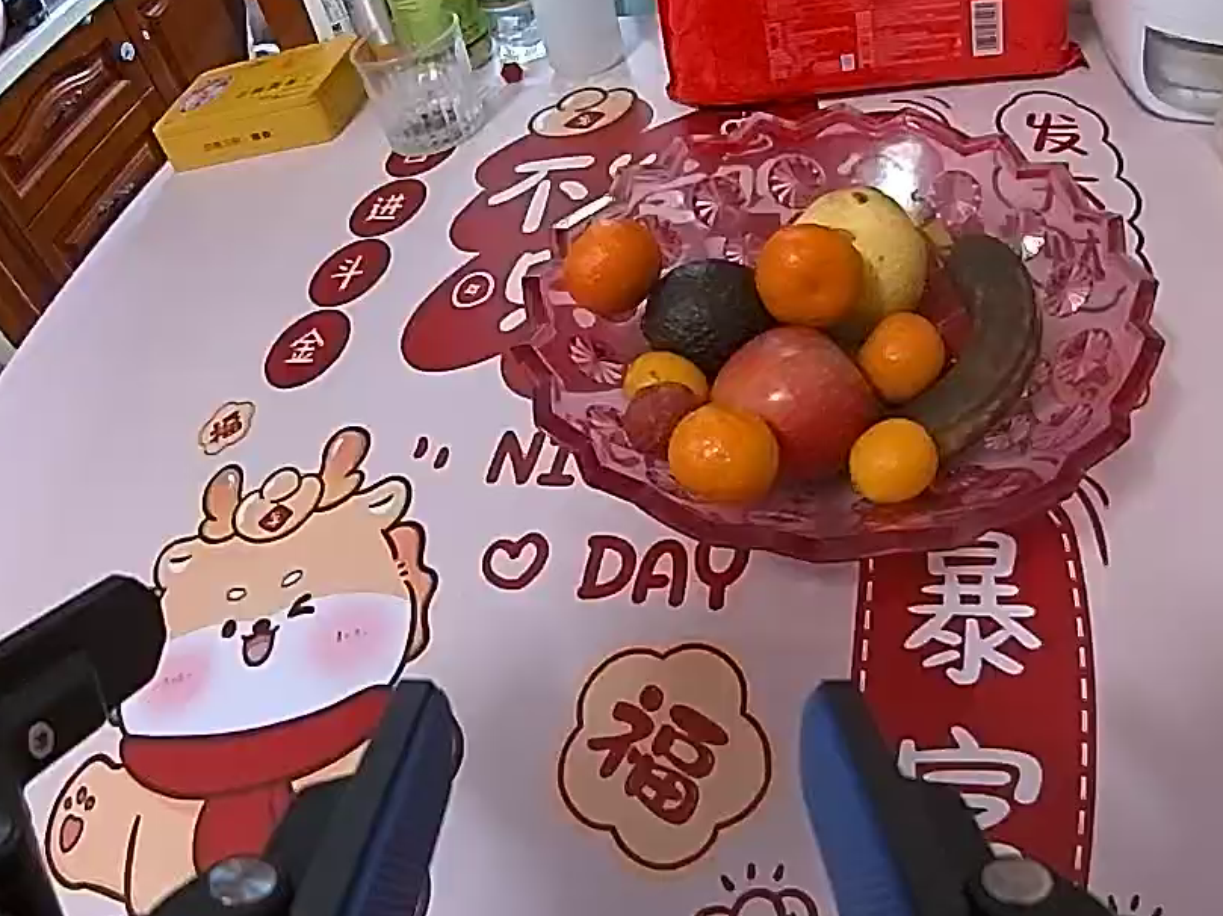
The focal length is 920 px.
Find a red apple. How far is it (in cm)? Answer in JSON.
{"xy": [792, 380], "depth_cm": 35.7}
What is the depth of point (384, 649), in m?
0.391
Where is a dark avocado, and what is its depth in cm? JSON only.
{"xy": [700, 312], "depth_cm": 39.5}
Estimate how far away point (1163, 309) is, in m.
0.422
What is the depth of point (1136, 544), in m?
0.348
